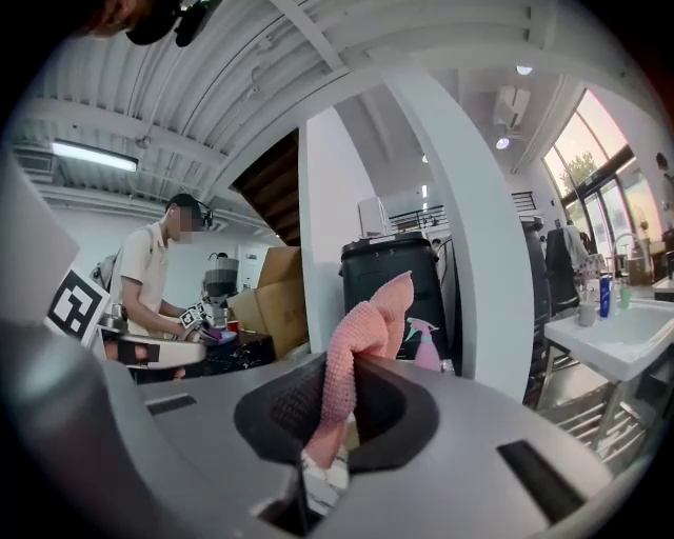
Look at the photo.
Along the viewing direction, how far away is pixel x=467, y=219? [cm] Return JSON.
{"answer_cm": 42.1}
what's the real distance pixel x=241, y=344 to pixel x=394, y=346
[cm] Return JSON.
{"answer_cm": 83.4}
What's the extra depth of pixel x=244, y=178 beyond pixel x=443, y=365? [cm] Return JSON.
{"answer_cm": 143.3}
which is deeper pixel x=248, y=248 or pixel x=241, y=344
Return JSON.
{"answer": "pixel x=248, y=248"}
Compute the depth of pixel x=447, y=260 in camera coordinates. [cm] Return JSON.
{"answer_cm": 96.1}
How distant is pixel x=248, y=248 from pixel x=244, y=178? [cm] Return JSON.
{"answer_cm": 173.3}
